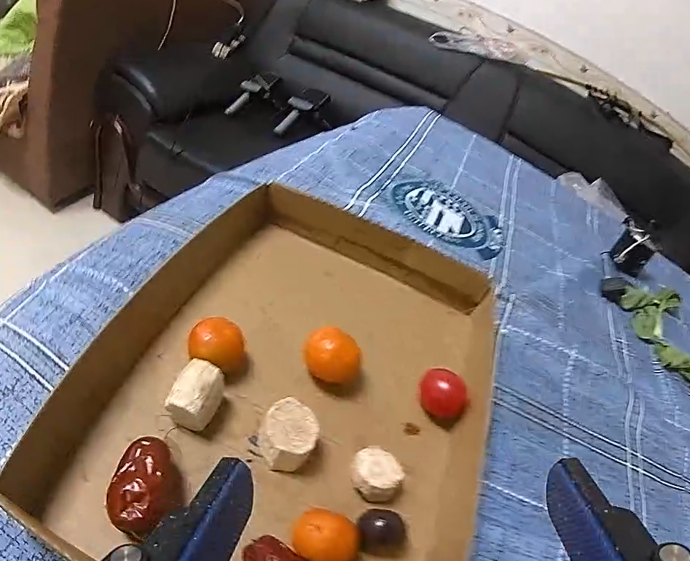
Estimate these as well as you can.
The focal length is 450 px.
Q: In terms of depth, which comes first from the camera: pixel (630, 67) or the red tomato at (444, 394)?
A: the red tomato at (444, 394)
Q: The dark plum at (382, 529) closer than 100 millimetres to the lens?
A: no
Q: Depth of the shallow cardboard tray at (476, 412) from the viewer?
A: around 255 millimetres
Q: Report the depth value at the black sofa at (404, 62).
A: around 1341 millimetres
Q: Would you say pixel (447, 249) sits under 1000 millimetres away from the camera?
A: yes
